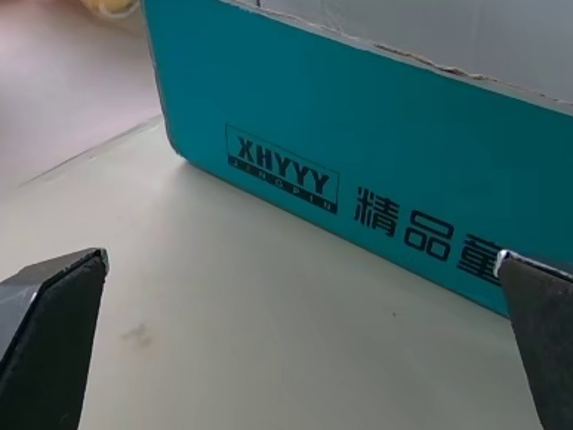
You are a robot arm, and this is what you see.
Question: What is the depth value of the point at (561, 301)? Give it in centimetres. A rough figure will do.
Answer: 8 centimetres

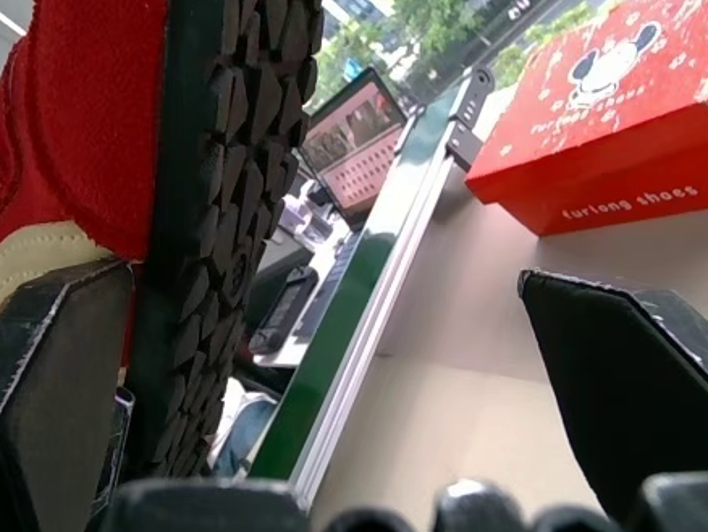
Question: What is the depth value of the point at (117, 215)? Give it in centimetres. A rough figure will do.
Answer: 10 centimetres

